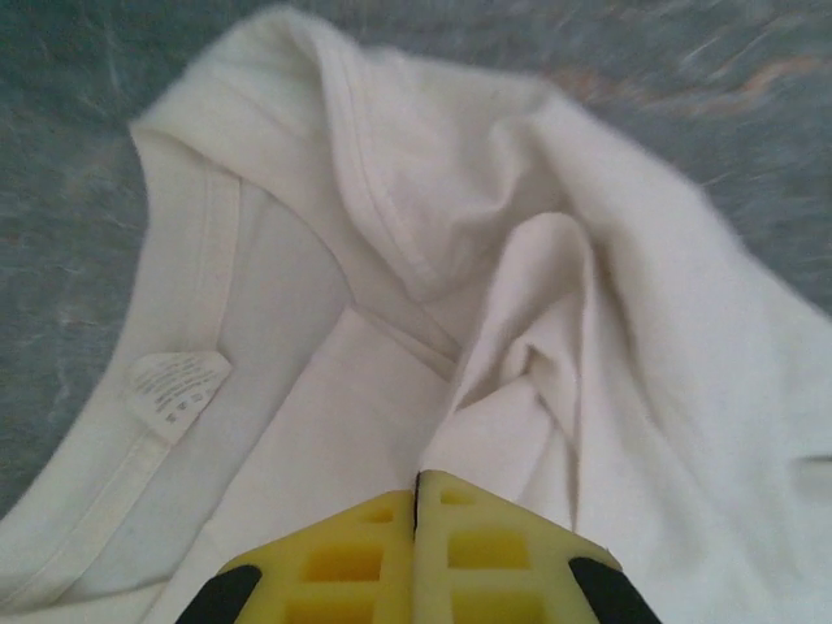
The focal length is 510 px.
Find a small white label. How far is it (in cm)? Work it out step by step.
Position in the image: (172, 386)
Edges: (141, 419), (195, 352)
Apparent span = sqrt((195 - 141)^2 + (419 - 352)^2) = 86 px
Real span ≈ 2.7 cm
Depth = focal length * real span / apparent span = 510 * 2.7 / 86 = 16.0 cm
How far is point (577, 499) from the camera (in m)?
0.163
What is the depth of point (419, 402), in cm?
17.5
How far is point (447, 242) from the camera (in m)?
0.167
